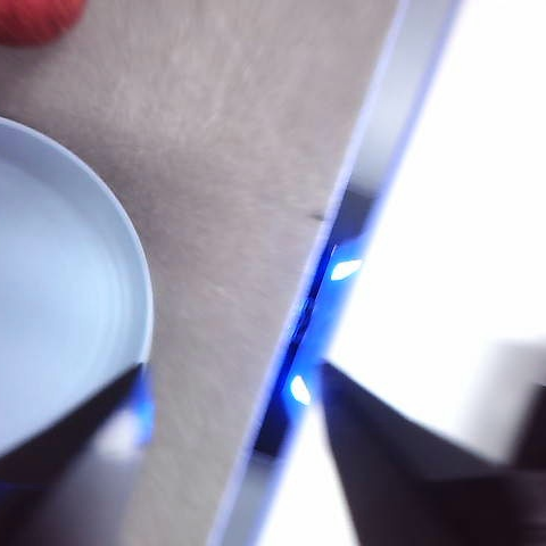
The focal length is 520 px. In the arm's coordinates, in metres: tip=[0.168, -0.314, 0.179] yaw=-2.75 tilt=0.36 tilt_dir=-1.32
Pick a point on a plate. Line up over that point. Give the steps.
Plate: at (8, 300)
Where the gripper would land: (220, 327)
Offset right in the image ~ -0.111 m
Offset up in the image ~ 0.018 m
Image right, in the arm's axes = (cos(yaw), sin(yaw)) = (cos(-2.75), sin(-2.75)) = (-0.924, -0.382)
Image up, in the arm's axes = (-sin(yaw), cos(yaw)) = (0.382, -0.924)
Move = offset right * image right + offset up * image up = -0.111 * (-0.924, -0.382) + 0.018 * (0.382, -0.924) = (0.109, 0.026) m
Target = tip + move = (0.168, -0.314) + (0.109, 0.026) = (0.277, -0.288) m
Distance to move = sqrt(0.109**2 + 0.026**2) = 0.112 m
Already lined up (within 0.02 m)? 0.112 >= 0.02, so no
